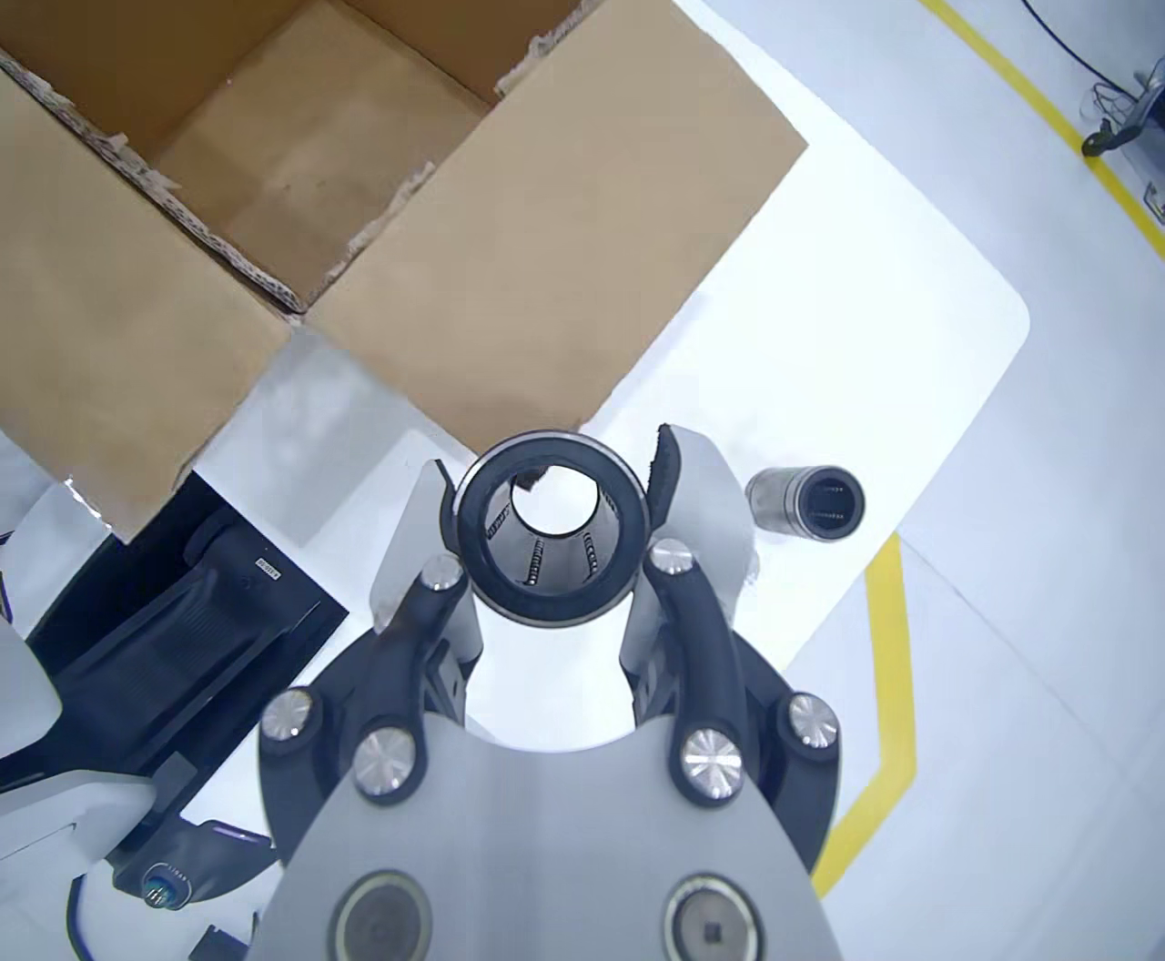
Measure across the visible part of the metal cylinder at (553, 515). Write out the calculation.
True size: about 4.7 cm
Edges: (553, 430), (553, 627)
Apparent size = 627 - 430 = 197 px
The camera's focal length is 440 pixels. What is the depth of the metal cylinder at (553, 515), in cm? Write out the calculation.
Depth = focal length * true size / apparent size = 440 * 4.7 / 197 = 10.5 cm
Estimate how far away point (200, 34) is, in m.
0.289
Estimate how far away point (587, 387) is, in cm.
18.9
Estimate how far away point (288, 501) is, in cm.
32.5
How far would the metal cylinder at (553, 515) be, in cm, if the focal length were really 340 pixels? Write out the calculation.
Depth = focal length * true size / apparent size = 340 * 4.7 / 197 = 8.1 cm
